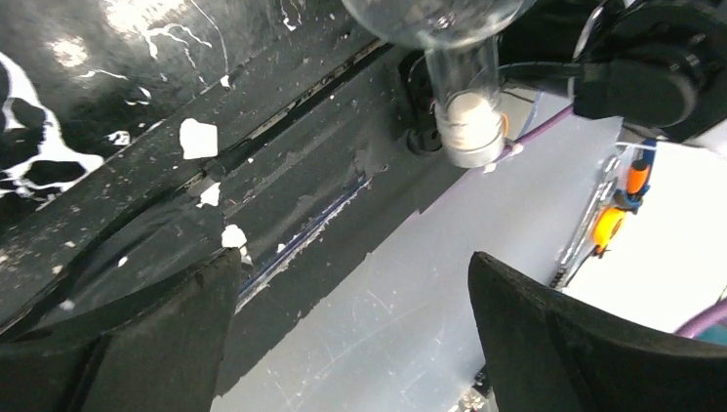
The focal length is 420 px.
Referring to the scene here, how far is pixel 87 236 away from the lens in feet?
0.56

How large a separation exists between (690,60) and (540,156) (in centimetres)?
23.0

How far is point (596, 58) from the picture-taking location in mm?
225

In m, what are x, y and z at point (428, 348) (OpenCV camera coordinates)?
(0.067, 0.146, 0.432)

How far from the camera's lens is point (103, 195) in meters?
0.17

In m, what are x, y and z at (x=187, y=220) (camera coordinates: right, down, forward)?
(-0.082, 0.007, 0.196)

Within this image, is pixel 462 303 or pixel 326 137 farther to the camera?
pixel 462 303

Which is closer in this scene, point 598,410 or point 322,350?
point 598,410

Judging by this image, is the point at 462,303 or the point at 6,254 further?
the point at 462,303

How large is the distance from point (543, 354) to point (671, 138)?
0.19m

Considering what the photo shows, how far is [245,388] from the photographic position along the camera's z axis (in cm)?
26.5

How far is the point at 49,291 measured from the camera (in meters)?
0.17

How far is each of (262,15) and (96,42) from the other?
6.5 centimetres

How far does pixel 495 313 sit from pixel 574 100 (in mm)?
172

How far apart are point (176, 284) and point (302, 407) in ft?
0.83

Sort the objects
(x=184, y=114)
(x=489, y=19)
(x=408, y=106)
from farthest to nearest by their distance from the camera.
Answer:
1. (x=408, y=106)
2. (x=184, y=114)
3. (x=489, y=19)

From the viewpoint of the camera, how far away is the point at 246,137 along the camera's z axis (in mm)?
200

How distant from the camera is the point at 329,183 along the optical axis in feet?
0.80

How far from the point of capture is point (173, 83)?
164 mm

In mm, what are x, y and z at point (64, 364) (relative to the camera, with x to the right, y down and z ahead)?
(-44, 24, 61)

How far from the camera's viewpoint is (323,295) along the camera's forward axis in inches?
10.98

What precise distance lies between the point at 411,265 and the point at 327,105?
16.5 centimetres

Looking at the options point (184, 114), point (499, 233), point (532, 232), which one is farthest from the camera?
point (532, 232)
